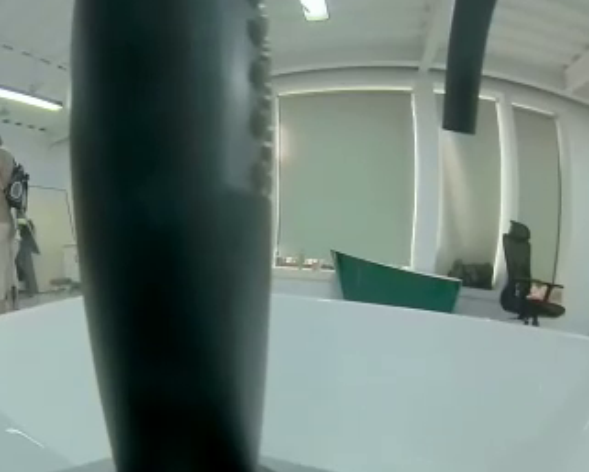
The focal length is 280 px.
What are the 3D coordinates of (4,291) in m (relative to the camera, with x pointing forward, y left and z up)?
(1.664, 2.699, -0.350)

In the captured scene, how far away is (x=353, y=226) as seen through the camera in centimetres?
391.4

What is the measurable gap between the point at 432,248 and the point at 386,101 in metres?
1.962

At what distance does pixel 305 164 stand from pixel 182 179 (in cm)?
395.1

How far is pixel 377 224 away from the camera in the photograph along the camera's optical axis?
388.6 centimetres

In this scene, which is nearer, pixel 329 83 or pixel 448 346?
pixel 448 346

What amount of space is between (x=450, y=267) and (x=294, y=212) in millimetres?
2145

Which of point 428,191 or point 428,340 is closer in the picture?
point 428,340

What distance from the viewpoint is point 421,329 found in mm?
793

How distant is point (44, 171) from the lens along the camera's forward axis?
417.7cm

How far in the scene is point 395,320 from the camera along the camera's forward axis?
81.2 cm

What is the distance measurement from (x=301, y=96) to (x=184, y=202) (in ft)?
14.115

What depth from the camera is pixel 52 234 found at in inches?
159.91

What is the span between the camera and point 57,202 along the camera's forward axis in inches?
171.15

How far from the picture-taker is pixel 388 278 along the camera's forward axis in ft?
9.471

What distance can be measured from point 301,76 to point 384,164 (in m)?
1.591

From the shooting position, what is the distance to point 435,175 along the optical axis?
3.721 meters

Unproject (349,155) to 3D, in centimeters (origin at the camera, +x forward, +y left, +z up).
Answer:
(392.6, -74.0, 106.4)

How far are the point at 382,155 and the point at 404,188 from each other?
50.1 cm

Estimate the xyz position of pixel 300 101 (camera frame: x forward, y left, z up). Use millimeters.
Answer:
(3988, -146, 1851)
